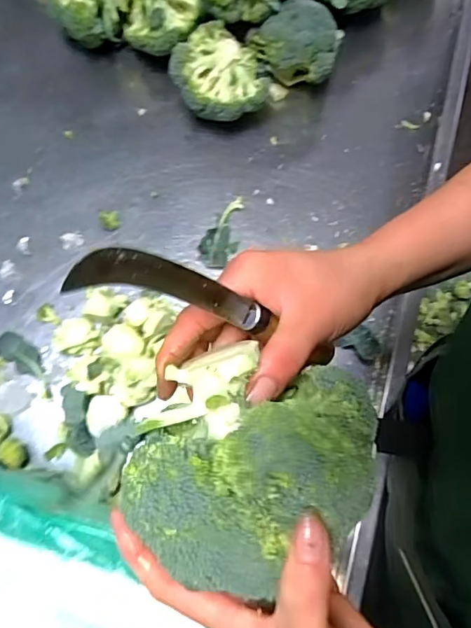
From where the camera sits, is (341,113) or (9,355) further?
(341,113)

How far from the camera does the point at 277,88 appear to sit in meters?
0.728

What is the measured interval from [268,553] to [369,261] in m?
0.166

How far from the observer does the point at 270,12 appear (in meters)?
0.663

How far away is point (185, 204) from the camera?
2.240ft

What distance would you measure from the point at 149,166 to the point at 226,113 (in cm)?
13.0

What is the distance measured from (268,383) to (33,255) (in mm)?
521

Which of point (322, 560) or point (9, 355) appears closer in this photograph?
point (322, 560)

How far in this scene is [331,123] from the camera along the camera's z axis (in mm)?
726

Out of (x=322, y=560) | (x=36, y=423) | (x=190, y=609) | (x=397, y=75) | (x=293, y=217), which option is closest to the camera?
(x=322, y=560)

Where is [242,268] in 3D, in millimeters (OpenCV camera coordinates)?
(4, -25, 274)

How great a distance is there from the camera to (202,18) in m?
0.684

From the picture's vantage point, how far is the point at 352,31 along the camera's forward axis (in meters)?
0.769

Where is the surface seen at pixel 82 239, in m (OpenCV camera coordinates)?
(-0.204, -0.100, 0.666)

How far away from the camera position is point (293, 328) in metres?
0.257

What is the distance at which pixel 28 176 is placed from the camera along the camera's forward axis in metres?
0.697

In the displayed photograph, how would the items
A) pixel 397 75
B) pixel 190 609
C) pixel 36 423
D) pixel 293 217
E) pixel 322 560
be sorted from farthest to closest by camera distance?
pixel 397 75, pixel 293 217, pixel 36 423, pixel 190 609, pixel 322 560

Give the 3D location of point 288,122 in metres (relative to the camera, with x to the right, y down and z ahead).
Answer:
(0.077, -0.280, 0.726)

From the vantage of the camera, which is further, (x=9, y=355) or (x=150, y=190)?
(x=150, y=190)

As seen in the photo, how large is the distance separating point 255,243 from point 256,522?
0.486m

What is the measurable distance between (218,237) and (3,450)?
0.363 metres

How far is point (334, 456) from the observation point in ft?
0.737

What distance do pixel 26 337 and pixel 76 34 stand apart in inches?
16.90
